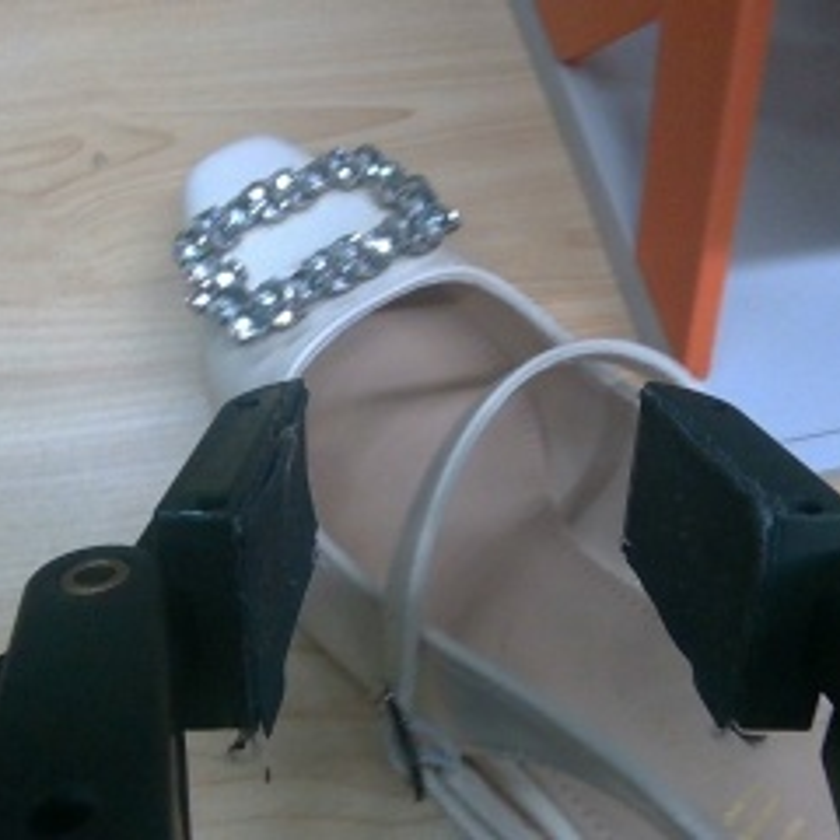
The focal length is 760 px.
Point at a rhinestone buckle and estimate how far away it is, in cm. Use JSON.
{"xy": [257, 309], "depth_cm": 15.6}
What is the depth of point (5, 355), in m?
0.192
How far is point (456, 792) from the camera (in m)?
0.153
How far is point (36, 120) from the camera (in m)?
0.221
